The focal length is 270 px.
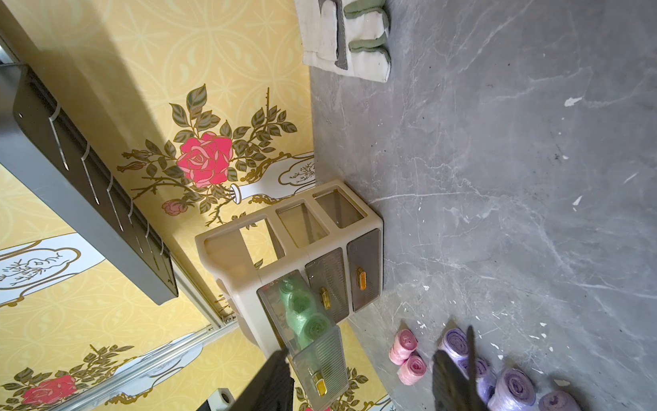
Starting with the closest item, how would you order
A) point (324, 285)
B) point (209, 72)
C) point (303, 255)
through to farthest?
point (303, 255) < point (324, 285) < point (209, 72)

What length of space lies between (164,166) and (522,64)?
1.972 ft

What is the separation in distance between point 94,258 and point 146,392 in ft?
1.859

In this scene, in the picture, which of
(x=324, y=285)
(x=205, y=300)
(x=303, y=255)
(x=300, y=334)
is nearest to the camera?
(x=300, y=334)

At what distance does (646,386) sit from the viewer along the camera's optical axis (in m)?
0.179

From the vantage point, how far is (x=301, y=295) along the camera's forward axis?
38.5cm

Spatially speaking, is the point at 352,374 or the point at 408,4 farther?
the point at 352,374

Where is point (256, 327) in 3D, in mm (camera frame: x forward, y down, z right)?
(428, 179, -110)

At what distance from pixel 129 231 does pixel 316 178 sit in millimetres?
397

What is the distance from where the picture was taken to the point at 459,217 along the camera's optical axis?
11.73 inches

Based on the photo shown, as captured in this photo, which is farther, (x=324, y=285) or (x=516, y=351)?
(x=324, y=285)

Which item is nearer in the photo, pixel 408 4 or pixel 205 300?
pixel 408 4

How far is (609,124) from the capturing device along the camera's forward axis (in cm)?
15.5

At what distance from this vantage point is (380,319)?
2.106 ft

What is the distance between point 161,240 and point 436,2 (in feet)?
2.116

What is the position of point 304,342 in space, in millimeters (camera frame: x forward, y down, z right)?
(331, 158, -28)

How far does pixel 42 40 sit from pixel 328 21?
1.224 feet

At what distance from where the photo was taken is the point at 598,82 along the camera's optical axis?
0.154 m

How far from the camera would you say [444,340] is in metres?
0.362

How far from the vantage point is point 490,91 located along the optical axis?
0.219m

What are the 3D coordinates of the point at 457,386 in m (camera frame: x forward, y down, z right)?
(0.071, 0.047, 0.036)

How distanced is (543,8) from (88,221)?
0.534m

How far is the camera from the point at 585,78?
160mm
